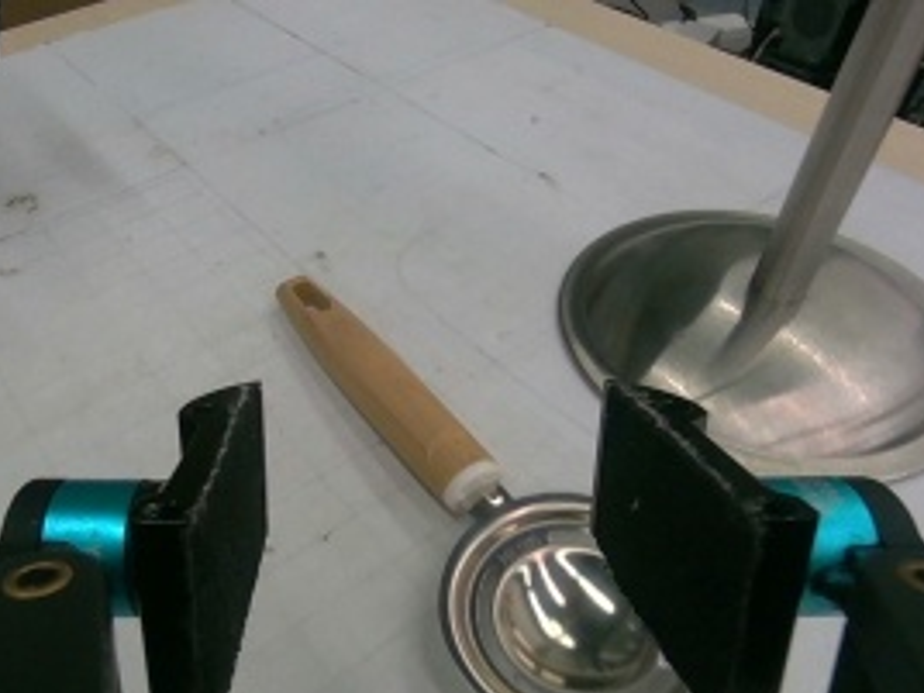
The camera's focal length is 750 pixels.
Is it left or right that the metal bowl located at (x=860, y=398) needs to move in order to be horizontally centred in the image?
Answer: left
I'm trying to figure out the layout here. Is the handle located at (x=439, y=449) on the left or the right of the metal bowl located at (x=860, y=398) in the photo?
Answer: left
For grasp planning: is the width of the handle less than 0.97 cm? (Y/N)
Answer: N
